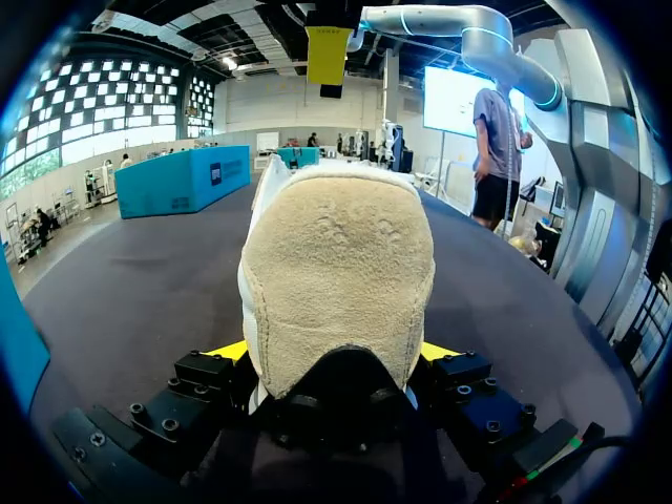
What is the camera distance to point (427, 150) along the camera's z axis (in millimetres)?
3934

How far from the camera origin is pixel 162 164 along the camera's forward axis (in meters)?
0.344

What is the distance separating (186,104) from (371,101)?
5388mm

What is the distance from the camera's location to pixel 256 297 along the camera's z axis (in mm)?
69

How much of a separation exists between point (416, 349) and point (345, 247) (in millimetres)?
48

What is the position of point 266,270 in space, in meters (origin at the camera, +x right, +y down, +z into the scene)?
(-0.022, 0.004, 0.069)

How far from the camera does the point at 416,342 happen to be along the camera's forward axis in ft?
0.243

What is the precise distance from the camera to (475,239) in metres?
0.347

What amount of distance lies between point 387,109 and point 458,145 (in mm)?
2212

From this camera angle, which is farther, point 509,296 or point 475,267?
point 475,267

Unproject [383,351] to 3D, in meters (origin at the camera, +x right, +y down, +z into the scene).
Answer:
(0.017, 0.032, 0.069)

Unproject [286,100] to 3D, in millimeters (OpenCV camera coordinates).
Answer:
(-1363, -4434, 5037)

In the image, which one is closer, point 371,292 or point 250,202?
point 371,292

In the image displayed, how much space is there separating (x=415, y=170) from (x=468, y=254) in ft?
14.941

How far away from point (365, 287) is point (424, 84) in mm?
2228

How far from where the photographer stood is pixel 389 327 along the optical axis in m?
0.069

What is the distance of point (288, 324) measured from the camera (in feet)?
0.225

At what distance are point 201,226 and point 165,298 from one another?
20.6cm

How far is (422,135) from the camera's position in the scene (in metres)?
4.021

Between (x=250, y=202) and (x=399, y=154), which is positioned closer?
(x=250, y=202)

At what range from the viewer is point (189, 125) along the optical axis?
4665mm

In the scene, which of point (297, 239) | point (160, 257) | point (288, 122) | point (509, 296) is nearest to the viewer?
point (297, 239)

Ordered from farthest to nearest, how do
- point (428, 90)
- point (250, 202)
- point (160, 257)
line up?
point (428, 90) → point (250, 202) → point (160, 257)
